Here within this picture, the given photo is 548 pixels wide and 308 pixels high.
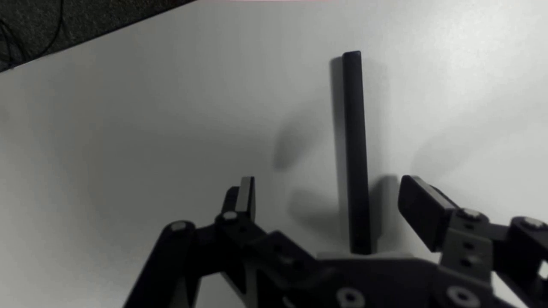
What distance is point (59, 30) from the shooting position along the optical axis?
1017 millimetres

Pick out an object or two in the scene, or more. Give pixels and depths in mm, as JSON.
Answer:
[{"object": "table", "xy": [129, 106], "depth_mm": 188}, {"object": "black knife", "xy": [356, 154], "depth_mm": 172}]

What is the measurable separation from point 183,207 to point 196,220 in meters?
0.011

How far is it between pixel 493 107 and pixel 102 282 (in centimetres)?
26.3

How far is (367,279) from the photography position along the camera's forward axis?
8.3 centimetres

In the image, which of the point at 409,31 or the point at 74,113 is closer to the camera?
the point at 409,31

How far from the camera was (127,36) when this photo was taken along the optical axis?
0.180 metres

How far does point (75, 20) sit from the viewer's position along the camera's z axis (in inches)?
39.51

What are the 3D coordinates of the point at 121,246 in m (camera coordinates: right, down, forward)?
(-0.100, 0.060, 0.207)

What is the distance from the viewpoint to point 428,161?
17.7 cm

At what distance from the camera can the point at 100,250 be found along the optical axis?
209 millimetres

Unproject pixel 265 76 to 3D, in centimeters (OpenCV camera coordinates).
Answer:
(-0.5, -4.5, 17.7)

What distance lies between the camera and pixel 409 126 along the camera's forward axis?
6.86 inches

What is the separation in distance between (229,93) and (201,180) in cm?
5.6

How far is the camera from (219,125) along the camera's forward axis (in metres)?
0.185

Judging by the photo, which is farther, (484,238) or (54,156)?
(54,156)

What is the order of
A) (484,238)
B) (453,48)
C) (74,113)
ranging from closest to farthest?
(484,238), (453,48), (74,113)

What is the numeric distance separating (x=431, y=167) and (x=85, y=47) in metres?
0.211
